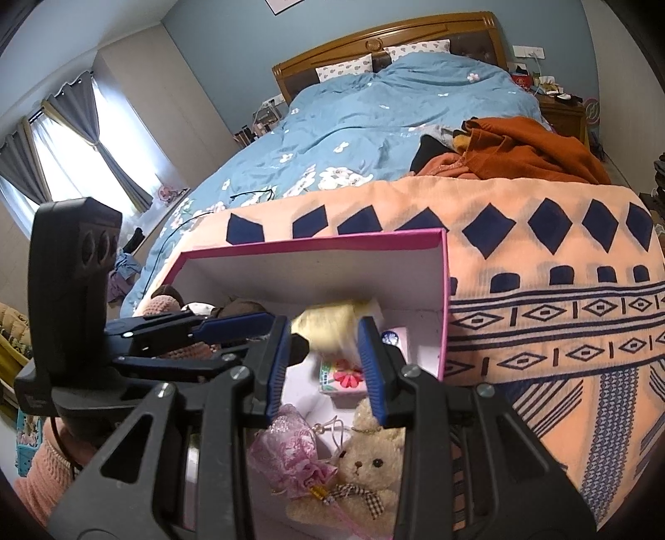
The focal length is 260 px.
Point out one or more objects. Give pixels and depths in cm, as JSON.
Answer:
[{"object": "beige teddy bear", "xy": [370, 469], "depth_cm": 12.4}, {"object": "blue duvet", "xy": [374, 124], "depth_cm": 83.0}, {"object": "peach patterned blanket", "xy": [540, 266], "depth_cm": 17.9}]

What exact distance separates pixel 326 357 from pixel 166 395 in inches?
5.90

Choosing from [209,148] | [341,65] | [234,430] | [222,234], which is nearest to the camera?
[234,430]

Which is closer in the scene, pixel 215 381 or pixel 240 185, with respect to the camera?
pixel 215 381

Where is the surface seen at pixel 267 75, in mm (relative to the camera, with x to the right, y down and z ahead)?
(-475, -1608, 1766)

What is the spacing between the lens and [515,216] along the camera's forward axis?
0.22 metres

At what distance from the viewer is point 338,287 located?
0.22 meters

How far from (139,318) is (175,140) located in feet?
8.09

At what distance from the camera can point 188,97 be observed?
1.93m

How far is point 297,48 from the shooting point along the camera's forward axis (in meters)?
1.49

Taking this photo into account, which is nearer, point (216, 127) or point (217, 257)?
point (217, 257)

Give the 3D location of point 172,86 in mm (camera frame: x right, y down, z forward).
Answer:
(-1473, -1711, 1745)

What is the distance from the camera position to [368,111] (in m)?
0.92

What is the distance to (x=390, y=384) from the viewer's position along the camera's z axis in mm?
71

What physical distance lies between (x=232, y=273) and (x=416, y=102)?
111.6 centimetres

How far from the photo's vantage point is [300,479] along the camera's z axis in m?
0.12

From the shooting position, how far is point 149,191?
80.30 inches

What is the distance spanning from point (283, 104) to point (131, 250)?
1.85m
